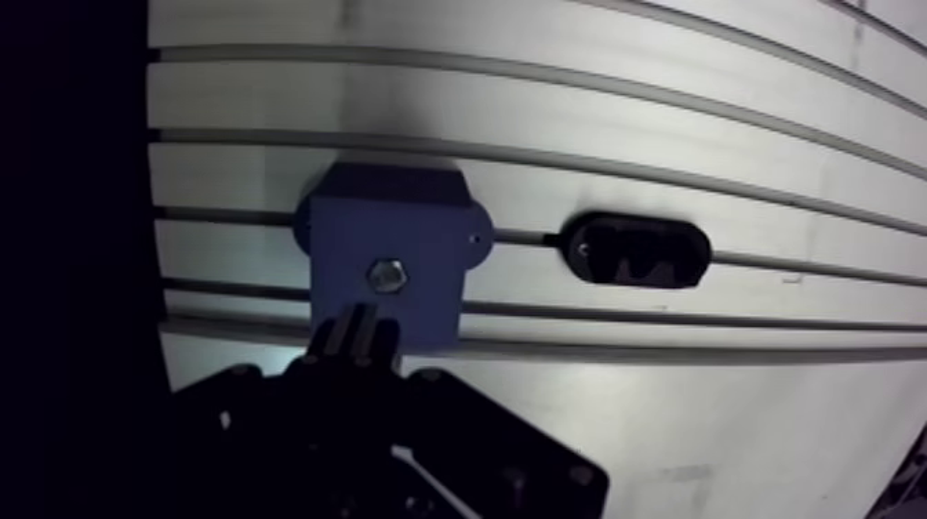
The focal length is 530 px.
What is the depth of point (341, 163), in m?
0.291
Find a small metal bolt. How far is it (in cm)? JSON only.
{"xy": [388, 276], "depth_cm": 25.0}
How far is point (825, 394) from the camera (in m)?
0.391
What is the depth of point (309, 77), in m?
0.273
